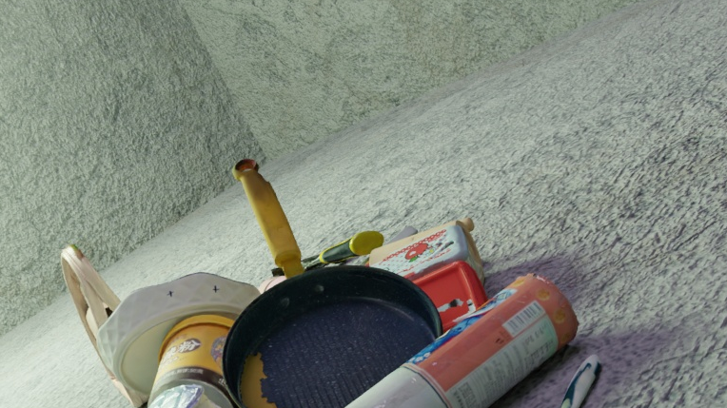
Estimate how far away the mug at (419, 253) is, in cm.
98.4
